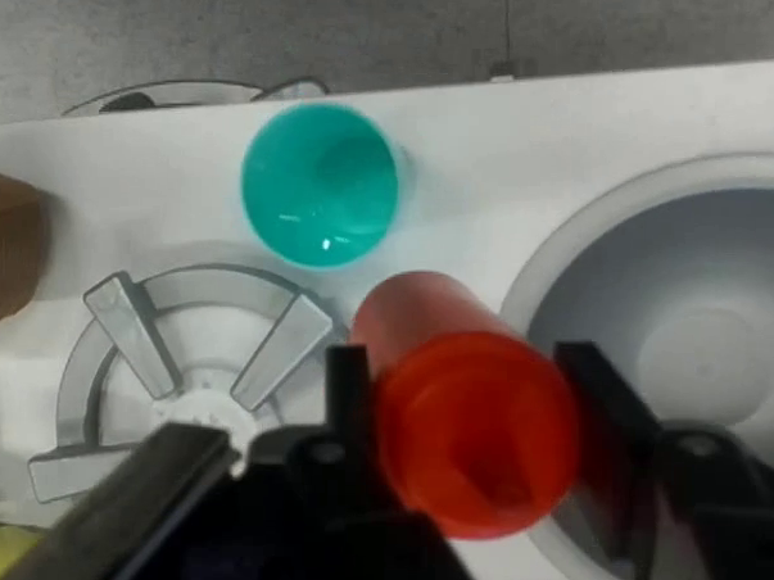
Before I pick it up, is the round teal plastic cup at (x=321, y=186) wider than 2 cm? Write 1 for yes and 0 for no.
1
